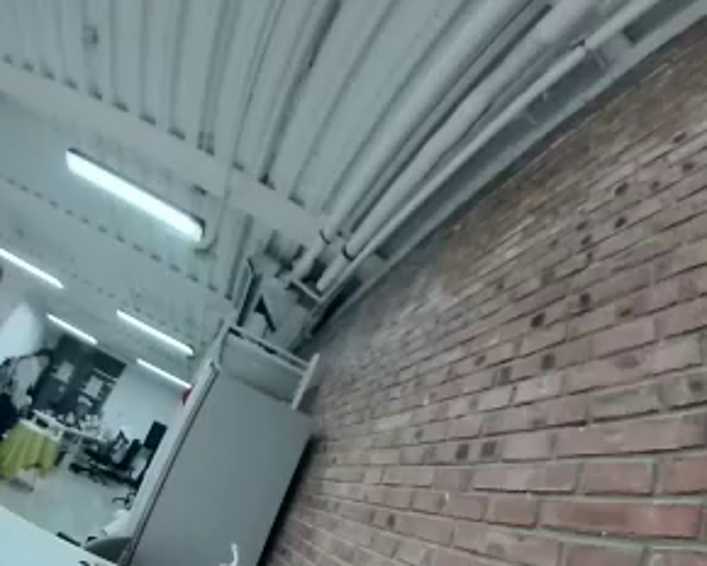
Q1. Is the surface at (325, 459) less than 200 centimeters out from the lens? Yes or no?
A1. Yes

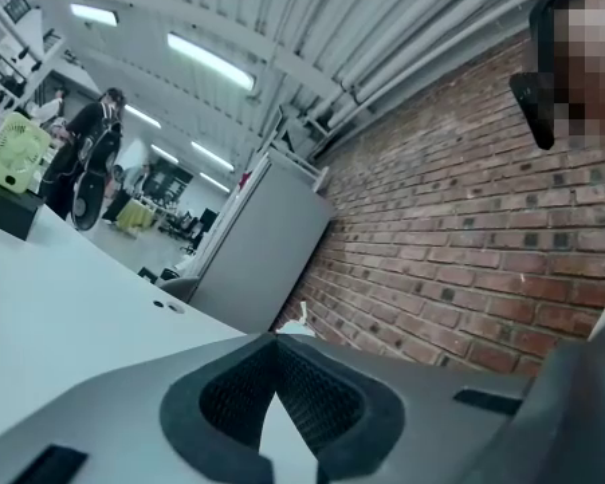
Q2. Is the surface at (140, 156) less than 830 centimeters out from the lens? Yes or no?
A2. Yes

